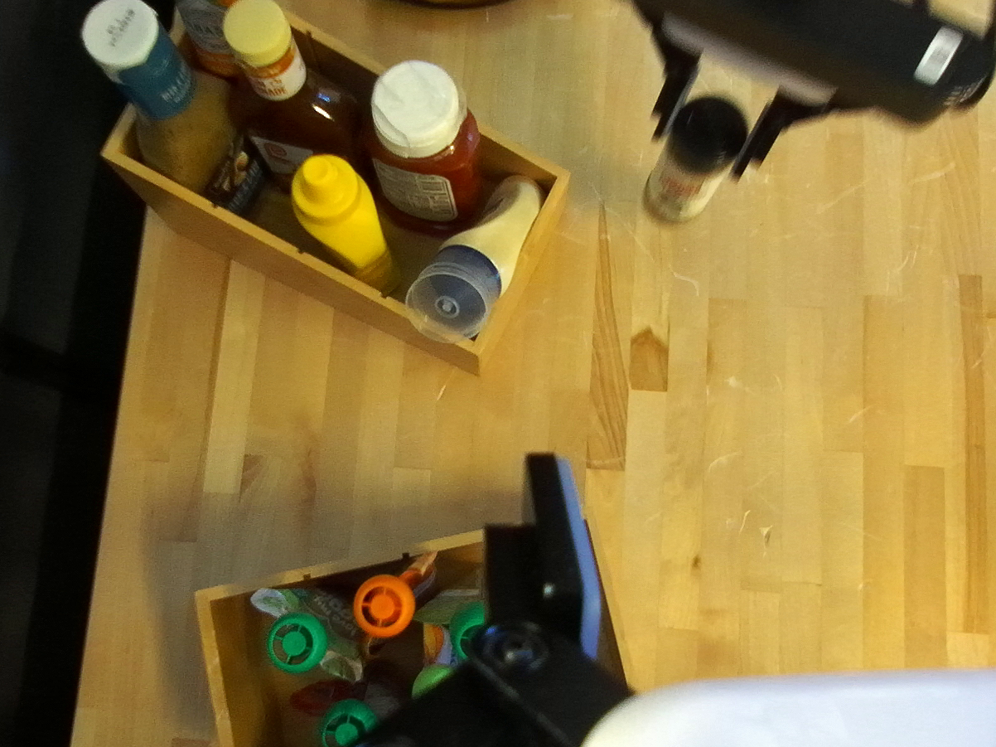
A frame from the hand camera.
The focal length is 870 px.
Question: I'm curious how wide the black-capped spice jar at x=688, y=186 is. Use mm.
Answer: 42mm.

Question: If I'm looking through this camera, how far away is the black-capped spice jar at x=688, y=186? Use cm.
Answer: 54.8cm.

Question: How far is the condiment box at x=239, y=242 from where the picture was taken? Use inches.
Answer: 23.9in.

